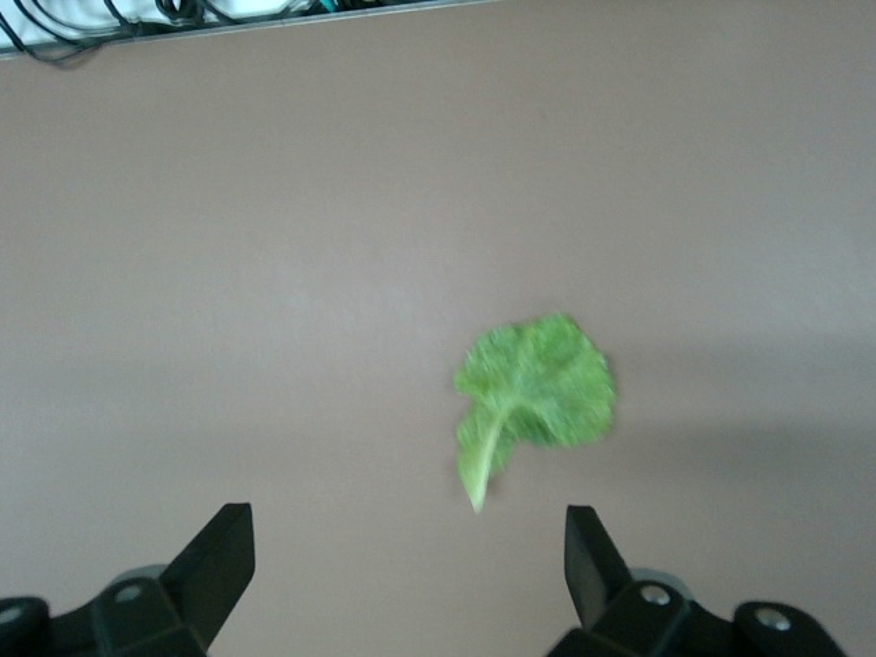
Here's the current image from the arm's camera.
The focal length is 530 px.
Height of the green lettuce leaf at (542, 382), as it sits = 20 millimeters.
